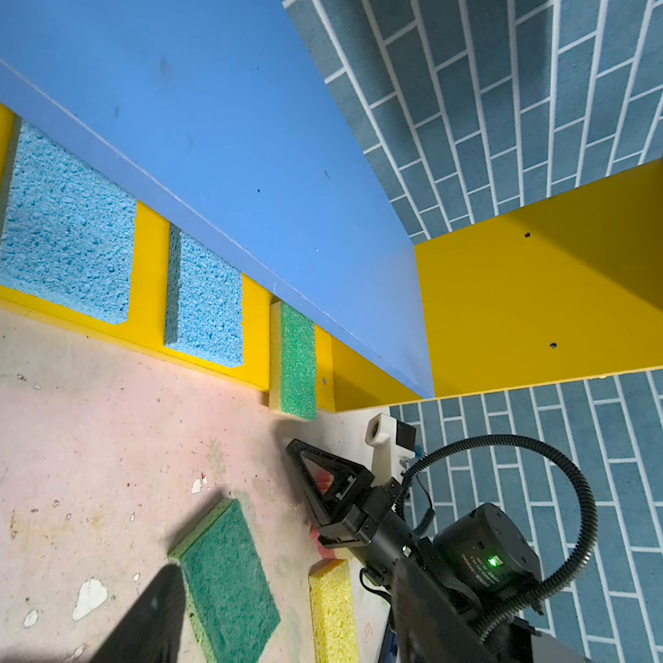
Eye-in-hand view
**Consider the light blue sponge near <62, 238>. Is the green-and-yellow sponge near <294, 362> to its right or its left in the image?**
Right.

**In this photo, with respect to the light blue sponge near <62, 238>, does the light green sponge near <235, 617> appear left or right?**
Right.

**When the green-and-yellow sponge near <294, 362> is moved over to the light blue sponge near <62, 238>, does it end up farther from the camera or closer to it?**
Closer.

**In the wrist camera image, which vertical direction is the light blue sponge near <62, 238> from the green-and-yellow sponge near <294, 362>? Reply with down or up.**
Up.

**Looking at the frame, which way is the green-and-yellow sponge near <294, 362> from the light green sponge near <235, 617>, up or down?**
Up.

